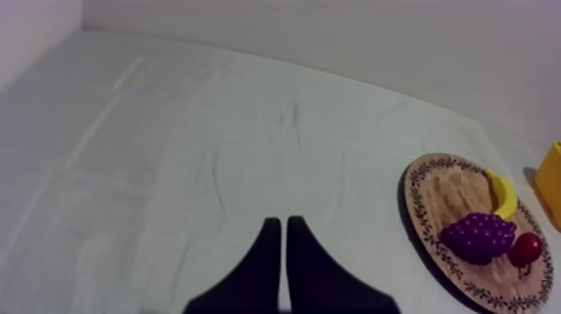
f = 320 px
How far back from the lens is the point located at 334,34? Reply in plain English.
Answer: Looks like 627 millimeters.
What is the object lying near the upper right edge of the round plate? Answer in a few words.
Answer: a yellow banana
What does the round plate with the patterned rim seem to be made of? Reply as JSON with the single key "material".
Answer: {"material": "wood"}
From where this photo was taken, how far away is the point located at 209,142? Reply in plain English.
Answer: About 421 millimeters.
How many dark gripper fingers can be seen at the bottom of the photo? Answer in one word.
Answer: Two
